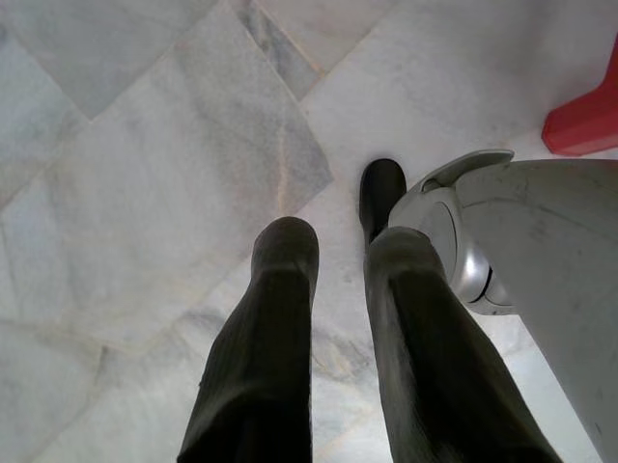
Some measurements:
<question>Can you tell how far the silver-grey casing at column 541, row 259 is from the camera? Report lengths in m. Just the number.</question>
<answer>0.154</answer>
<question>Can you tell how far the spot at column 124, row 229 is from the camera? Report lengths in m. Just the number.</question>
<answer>0.640</answer>
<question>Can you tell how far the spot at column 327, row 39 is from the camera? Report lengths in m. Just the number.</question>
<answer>0.596</answer>
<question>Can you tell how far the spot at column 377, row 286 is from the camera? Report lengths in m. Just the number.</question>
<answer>0.085</answer>
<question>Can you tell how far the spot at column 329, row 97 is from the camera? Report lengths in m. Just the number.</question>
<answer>0.603</answer>
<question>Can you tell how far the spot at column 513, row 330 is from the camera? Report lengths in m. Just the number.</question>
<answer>0.627</answer>
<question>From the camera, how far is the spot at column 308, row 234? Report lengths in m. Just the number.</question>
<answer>0.112</answer>
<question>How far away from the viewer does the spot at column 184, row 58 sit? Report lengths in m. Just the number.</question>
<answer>0.610</answer>
